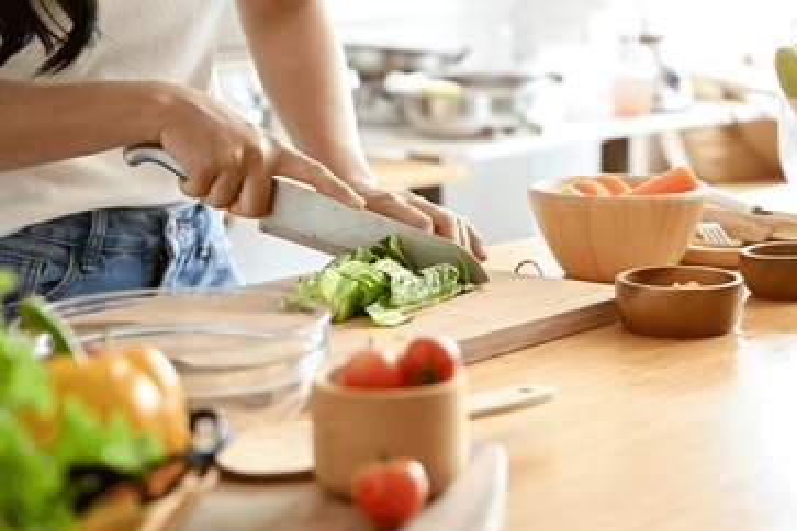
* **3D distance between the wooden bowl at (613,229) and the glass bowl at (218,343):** 1.7 ft
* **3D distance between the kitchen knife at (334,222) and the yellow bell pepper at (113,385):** 1.9 ft
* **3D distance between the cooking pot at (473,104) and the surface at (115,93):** 6.1 ft
